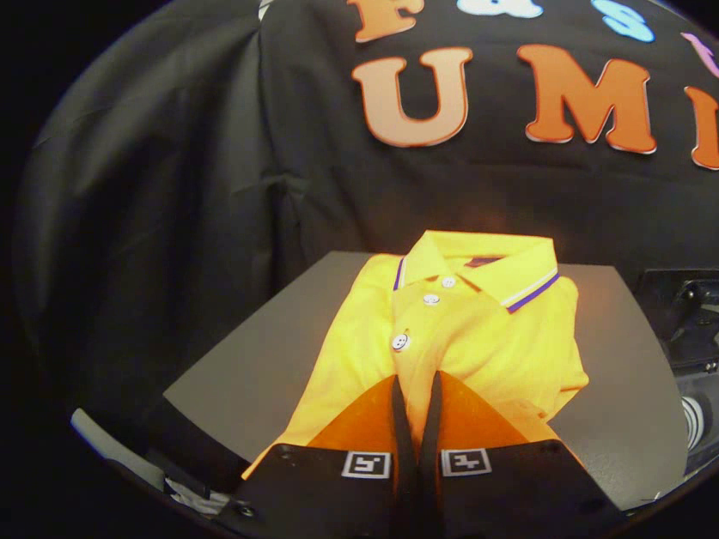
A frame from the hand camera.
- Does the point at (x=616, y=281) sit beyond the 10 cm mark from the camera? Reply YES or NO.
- YES.
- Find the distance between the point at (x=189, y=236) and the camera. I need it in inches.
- About 25.2 in.
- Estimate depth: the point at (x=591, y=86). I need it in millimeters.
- About 317 mm.
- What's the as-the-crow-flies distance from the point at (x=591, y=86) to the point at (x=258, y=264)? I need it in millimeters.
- About 1067 mm.
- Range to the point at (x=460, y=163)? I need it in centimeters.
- About 59.8 cm.
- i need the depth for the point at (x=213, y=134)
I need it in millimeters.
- About 600 mm.
